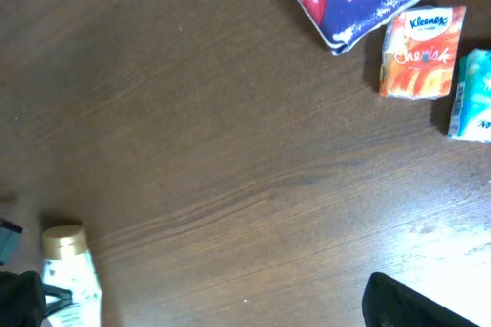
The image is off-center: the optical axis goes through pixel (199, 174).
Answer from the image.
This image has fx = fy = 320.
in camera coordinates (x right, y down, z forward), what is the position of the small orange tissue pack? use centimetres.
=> (19.5, -11.2, 27.7)
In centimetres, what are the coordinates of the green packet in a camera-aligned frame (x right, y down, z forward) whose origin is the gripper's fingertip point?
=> (25.2, -9.1, 18.4)
